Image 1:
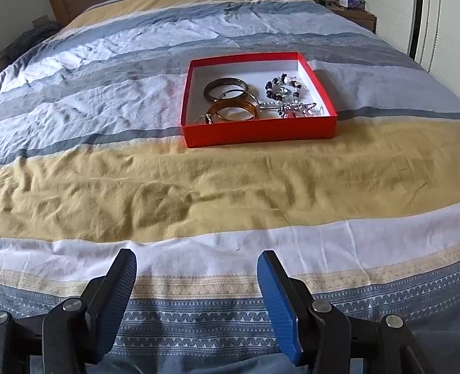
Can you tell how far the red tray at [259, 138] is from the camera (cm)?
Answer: Depth: 33.0 cm.
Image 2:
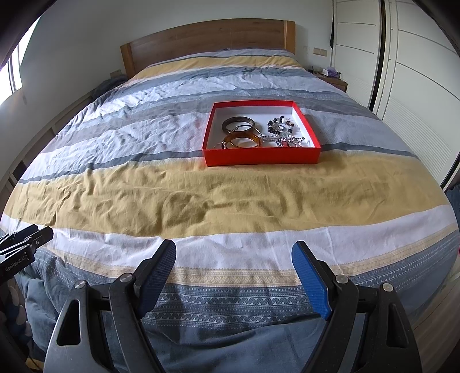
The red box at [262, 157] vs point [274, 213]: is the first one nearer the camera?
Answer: Nope
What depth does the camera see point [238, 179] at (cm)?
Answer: 26.6 cm.
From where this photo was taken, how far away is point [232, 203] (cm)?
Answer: Point [232, 203] sits about 24.8 cm away.
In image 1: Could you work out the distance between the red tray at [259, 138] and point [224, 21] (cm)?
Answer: I get 70.5 cm.
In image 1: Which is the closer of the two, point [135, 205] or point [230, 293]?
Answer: Point [230, 293], it seems.
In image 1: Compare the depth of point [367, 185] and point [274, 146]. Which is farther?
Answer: That would be point [274, 146].
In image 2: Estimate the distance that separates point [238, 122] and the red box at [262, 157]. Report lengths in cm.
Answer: Best guess: 15.9 cm.
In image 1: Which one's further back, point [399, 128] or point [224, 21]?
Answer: It would be point [224, 21].
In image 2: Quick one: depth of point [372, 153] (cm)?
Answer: I'd estimate 30.2 cm.
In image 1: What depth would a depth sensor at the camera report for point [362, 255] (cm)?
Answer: Its depth is about 21.7 cm.
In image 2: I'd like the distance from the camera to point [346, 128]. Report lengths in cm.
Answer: It's about 37.2 cm away.
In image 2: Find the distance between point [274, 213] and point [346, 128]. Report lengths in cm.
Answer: That's roughly 34.0 cm.
